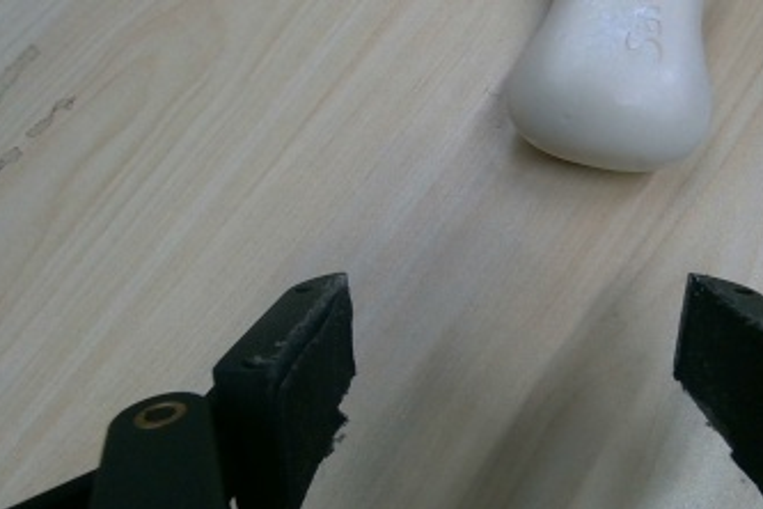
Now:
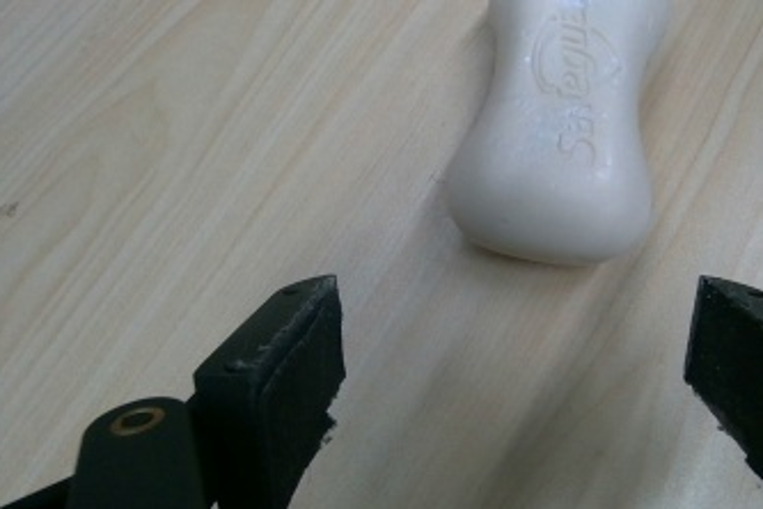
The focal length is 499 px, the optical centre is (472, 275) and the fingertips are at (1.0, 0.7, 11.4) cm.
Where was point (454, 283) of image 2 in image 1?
[505, 190]
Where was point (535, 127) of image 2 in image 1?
[603, 24]
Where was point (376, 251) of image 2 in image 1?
[429, 156]
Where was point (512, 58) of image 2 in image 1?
out of view
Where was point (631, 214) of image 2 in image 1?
[693, 116]
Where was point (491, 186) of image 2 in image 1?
[556, 80]
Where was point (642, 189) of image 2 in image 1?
[705, 93]
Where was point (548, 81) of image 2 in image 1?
out of view
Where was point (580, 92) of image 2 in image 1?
out of view
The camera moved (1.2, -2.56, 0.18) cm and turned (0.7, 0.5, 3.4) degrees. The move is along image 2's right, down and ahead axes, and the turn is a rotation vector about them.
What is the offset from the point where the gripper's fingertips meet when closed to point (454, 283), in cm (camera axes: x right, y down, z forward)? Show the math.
Same point in image 1: (505, 190)
Lens distortion: small
Without the rotation = (505, 190) rotated by (-0.7, -0.5, -3.4) degrees = (496, 195)
Shift in y = 195 - 283 = -88 px
Pixels from centre = 195 - 275 = -80 px
Depth = (focal length * move down - pixels from centre * move ahead) / shift = (499 * (-2.56) - (-80) * 0.18) / (-88) = (-1277.44 - (-14.4)) / (-88) = -1263.04 / (-88) = 14.4 cm
Right of the camera = (x - centre x) * depth / focal length = (454 - 472) * 14.4 / 499 = -0.5 cm
Down from the camera = (y - centre y) * depth / focal length = (283 - 275) * 14.4 / 499 = 0.2 cm
From the fingertips = (right, down, depth) - fingertips = (-0.5, 0.2, 14.4) - (1.0, 0.7, 11.4) = (-1.5, -0.5, 3.0) cm
Would closing now pinch that exact spot? no
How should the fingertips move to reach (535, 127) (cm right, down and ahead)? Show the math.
Same point in image 1: (603, 24)
Lens distortion: small
Without the rotation = (603, 24) rotated by (-0.7, -0.5, -3.4) degrees = (583, 25)
Shift in y = 25 - 127 = -102 px
Pixels from centre = 25 - 275 = -250 px
Depth = (focal length * move down - pixels from centre * move ahead) / shift = (499 * (-2.56) - (-250) * 0.18) / (-102) = (-1277.44 - (-45)) / (-102) = -1232.44 / (-102) = 12.1 cm
Right of the camera = (x - centre x) * depth / focal length = (535 - 472) * 12.1 / 499 = 1.5 cm
Down from the camera = (y - centre y) * depth / focal length = (127 - 275) * 12.1 / 499 = -3.6 cm
From the fingertips = (right, down, depth) - fingertips = (1.5, -3.6, 12.1) - (1.0, 0.7, 11.4) = (0.5, -4.3, 0.7) cm
Would closing now pinch that exact spot? no
